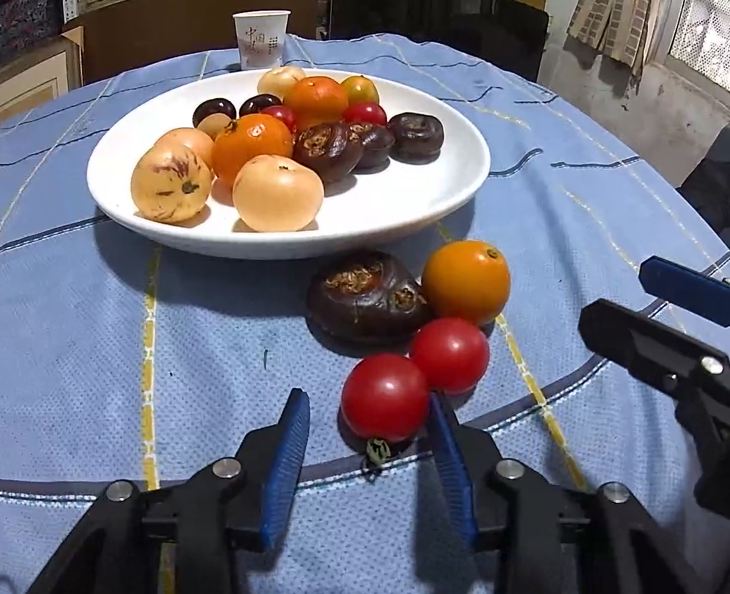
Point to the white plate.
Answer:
[432, 198]

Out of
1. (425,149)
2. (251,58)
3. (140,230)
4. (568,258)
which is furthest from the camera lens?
(251,58)

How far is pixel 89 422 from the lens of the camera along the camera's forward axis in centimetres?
10.7

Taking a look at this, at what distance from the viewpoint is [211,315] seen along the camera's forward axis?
14.7cm

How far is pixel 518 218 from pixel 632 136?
4.777 feet

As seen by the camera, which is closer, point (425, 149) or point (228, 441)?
point (228, 441)

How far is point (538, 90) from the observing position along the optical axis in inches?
17.95

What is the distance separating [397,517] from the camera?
0.104 metres

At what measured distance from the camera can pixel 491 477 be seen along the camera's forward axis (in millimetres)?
72

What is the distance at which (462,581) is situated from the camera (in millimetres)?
89

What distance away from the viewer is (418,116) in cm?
23.5

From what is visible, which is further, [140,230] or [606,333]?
[140,230]

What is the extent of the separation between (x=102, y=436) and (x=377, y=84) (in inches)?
12.57

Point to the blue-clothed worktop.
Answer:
(46,347)

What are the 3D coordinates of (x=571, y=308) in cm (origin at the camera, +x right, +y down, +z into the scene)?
(11.1, 0.5, 17.4)

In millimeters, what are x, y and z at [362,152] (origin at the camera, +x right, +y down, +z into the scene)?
(-2, -83, 200)

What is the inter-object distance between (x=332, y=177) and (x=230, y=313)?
0.301 ft

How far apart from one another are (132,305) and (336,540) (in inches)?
5.25

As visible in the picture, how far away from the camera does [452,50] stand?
1.854 ft
